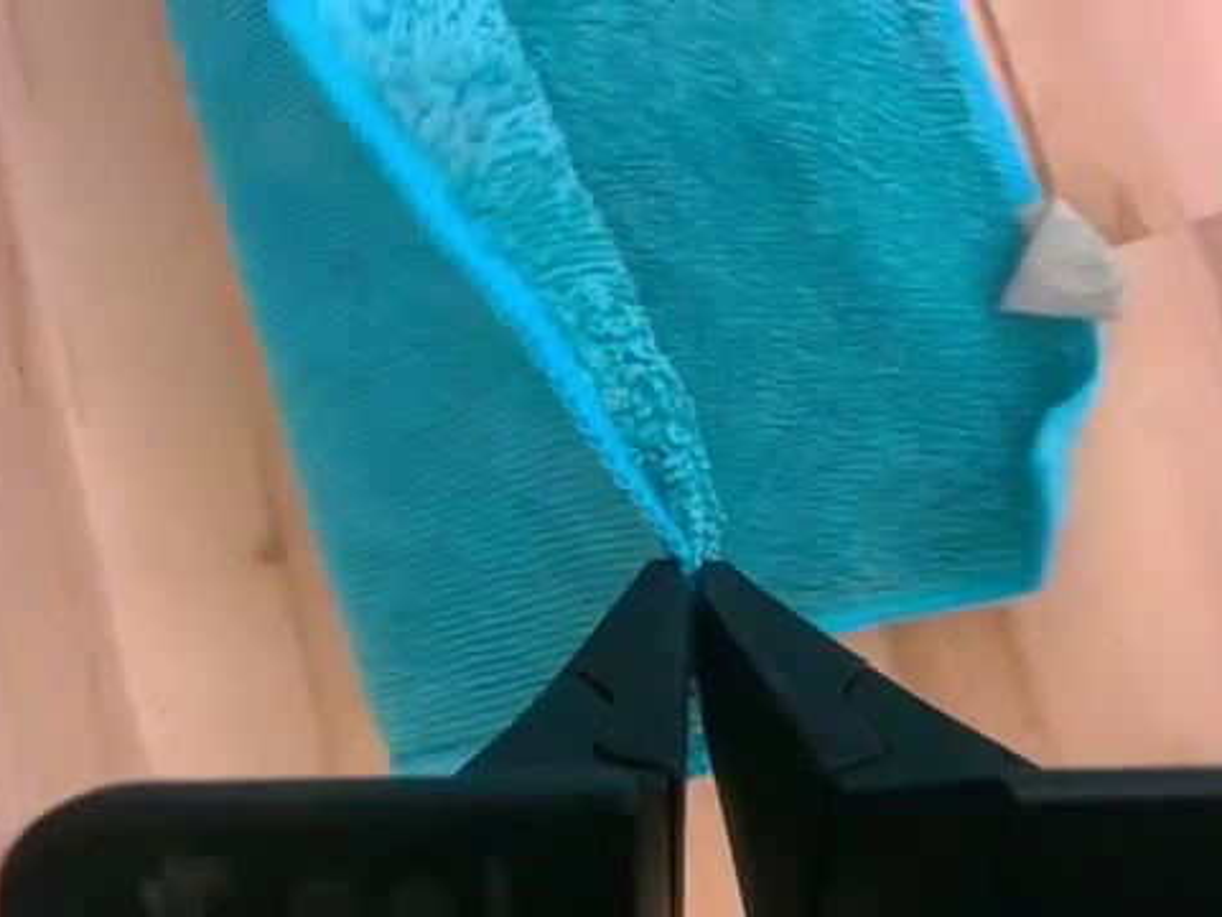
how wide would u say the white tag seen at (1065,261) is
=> Roughly 2.0cm.
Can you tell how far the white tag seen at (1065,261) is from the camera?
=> Roughly 16.4cm from the viewpoint.
